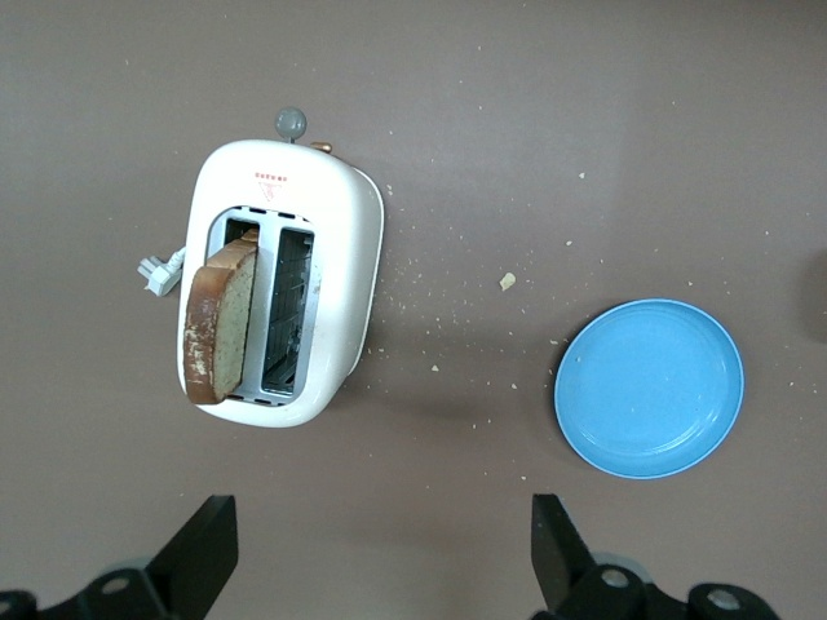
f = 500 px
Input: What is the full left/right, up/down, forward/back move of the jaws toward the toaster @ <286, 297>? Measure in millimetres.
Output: left by 103, up by 54 and forward by 271
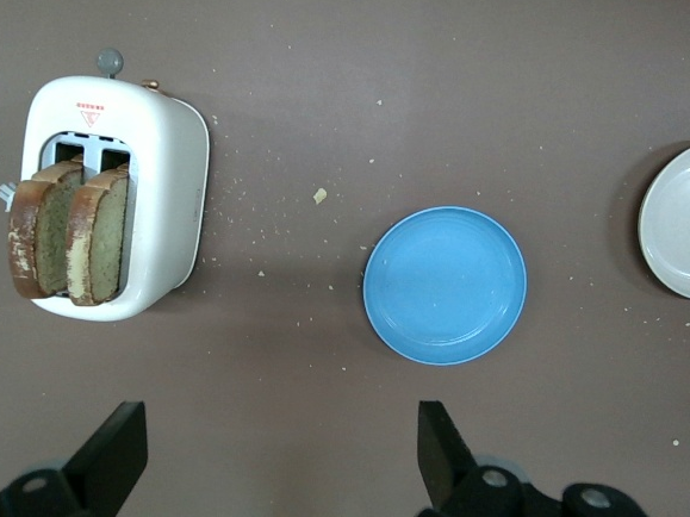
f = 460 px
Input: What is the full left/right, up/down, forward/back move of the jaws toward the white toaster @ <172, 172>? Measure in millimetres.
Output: left by 119, up by 98 and forward by 267
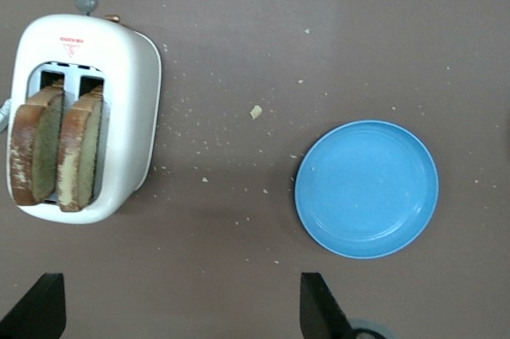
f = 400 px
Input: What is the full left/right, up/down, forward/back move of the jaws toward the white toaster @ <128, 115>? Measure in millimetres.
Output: left by 74, up by 55 and forward by 257
